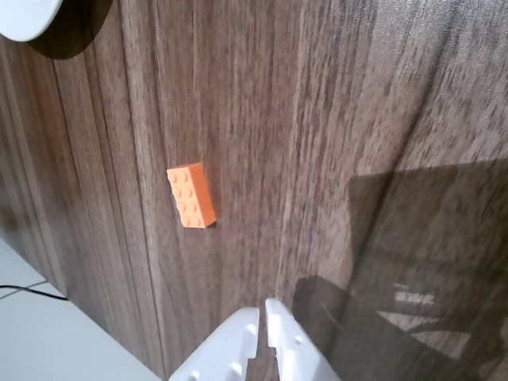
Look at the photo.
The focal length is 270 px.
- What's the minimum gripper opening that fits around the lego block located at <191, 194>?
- 1.9 centimetres
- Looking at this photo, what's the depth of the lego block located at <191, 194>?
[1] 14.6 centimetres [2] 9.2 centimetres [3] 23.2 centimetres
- 1
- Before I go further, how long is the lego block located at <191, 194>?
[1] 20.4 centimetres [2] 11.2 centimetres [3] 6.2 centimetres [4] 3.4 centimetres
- 4
